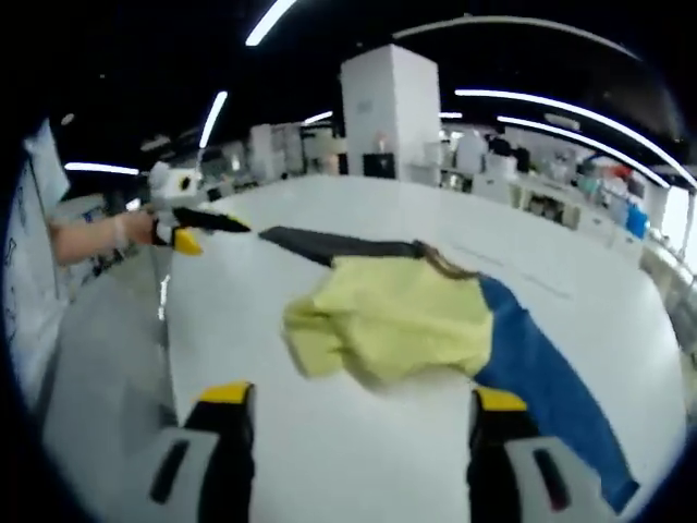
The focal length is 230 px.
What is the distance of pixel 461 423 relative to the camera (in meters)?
0.168

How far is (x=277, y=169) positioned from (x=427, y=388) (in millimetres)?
6406

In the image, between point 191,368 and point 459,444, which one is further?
point 191,368

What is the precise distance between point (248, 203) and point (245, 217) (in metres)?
0.324

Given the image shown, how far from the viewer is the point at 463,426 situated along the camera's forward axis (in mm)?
165

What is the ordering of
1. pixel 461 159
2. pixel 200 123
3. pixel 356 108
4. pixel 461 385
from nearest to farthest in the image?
1. pixel 461 385
2. pixel 461 159
3. pixel 356 108
4. pixel 200 123

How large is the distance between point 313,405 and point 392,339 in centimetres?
10.5

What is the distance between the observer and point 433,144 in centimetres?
217.0

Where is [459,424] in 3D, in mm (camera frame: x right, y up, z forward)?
(95, -134, 168)

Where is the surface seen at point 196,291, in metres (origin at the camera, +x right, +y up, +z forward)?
(-0.321, -0.021, 0.373)

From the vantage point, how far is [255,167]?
16.444ft

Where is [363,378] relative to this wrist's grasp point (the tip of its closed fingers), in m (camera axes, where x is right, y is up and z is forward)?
(-0.006, -0.047, 0.096)

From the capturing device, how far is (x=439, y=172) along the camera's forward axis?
9.432 feet

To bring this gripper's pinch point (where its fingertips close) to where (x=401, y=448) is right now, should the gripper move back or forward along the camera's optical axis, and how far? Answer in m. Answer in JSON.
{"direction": "forward", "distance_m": 0.028}

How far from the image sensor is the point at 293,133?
5.131 meters

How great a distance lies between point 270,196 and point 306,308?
106.7 centimetres

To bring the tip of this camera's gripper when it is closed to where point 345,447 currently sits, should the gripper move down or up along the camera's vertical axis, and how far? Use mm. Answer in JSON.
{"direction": "down", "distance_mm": 89}

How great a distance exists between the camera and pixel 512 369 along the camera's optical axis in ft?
0.661

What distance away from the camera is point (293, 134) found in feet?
16.887

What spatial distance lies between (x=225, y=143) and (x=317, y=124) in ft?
8.057

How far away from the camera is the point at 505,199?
182.9cm

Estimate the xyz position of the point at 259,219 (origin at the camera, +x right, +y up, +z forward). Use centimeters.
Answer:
(-34.9, 21.9, 74.0)

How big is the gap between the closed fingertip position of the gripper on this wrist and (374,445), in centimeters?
9.4

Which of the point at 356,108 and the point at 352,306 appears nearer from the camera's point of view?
the point at 352,306

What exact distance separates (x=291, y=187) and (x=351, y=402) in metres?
1.364

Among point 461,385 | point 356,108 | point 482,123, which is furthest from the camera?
point 482,123
